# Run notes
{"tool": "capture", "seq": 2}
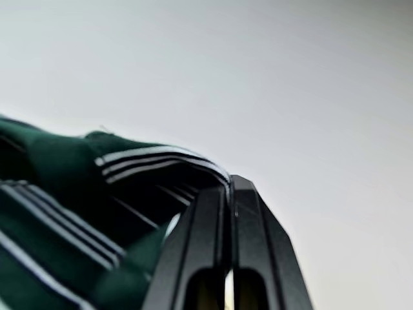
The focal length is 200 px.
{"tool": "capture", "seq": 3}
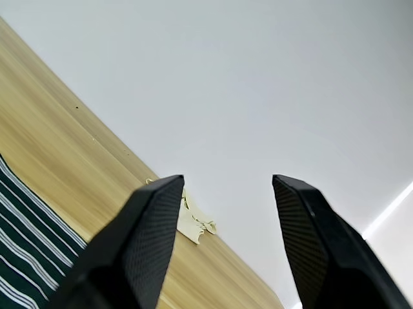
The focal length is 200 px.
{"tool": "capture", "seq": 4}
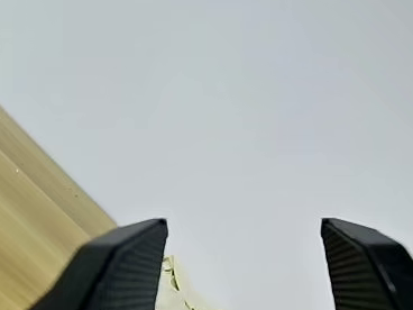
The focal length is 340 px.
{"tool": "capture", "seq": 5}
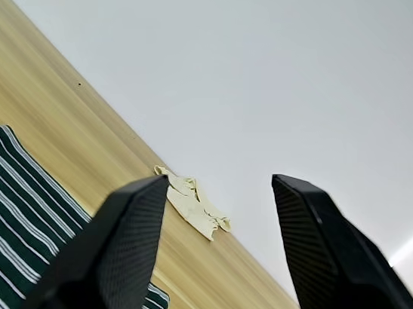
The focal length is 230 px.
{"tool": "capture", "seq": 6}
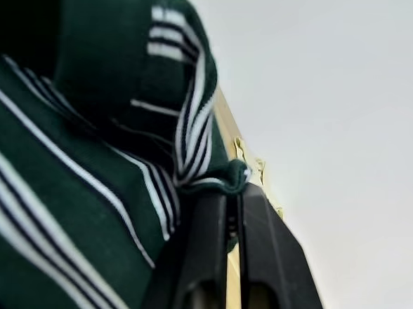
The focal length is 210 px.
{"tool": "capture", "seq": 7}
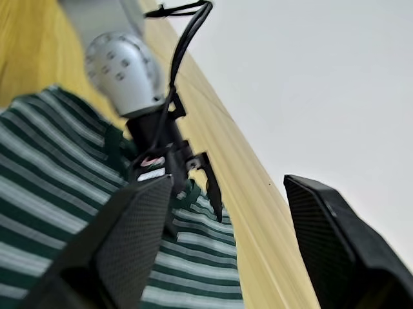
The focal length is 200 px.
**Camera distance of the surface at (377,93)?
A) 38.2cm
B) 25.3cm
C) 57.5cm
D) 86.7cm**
C) 57.5cm

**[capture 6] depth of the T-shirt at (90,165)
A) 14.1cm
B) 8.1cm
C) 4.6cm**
B) 8.1cm

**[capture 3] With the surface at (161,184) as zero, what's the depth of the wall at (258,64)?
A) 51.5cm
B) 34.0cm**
A) 51.5cm

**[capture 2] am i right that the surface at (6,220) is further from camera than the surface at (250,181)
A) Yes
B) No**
A) Yes

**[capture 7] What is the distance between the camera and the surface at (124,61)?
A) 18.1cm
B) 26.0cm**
A) 18.1cm

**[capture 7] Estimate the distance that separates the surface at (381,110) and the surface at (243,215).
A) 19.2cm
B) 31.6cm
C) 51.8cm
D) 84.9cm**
C) 51.8cm

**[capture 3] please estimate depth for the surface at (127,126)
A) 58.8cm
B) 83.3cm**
A) 58.8cm

